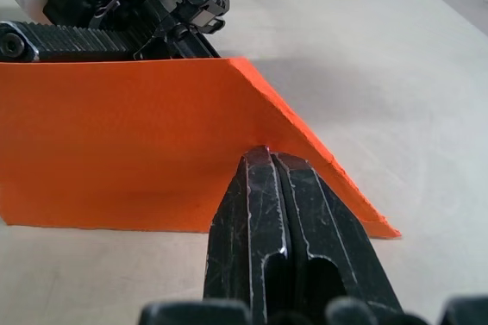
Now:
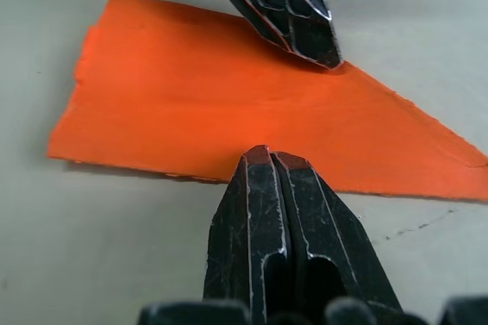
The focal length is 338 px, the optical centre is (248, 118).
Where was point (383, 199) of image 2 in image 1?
hidden
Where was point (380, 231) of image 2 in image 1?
hidden
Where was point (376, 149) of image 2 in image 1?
hidden
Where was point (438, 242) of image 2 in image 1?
hidden
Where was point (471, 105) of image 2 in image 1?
[361, 152]
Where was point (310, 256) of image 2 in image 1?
on the gripper
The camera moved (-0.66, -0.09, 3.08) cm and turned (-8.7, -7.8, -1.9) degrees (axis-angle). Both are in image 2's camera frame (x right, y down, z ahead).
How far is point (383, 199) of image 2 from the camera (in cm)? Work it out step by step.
Match in image 1: hidden, so can't triangulate
Estimated depth ≈ 10.2 cm
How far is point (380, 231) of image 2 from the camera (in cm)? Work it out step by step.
Match in image 1: hidden, so can't triangulate
Estimated depth ≈ 9.6 cm
